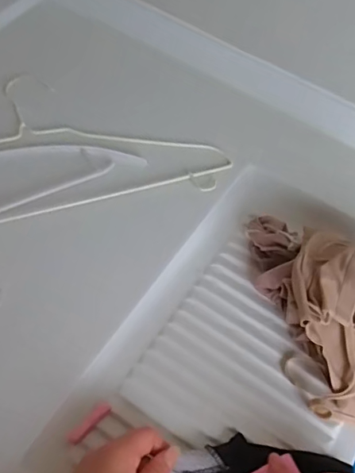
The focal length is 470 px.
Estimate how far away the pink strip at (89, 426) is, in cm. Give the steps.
Opposite edges: (69, 443), (108, 404)
Real size ≈ 5.0 cm
Size in pixels = sqrt((108 - 69)^2 + (443 - 404)^2) = 55 px
Distance = focal length * real size / size in pixels = 470 * 5.0 / 55 = 42.7 cm
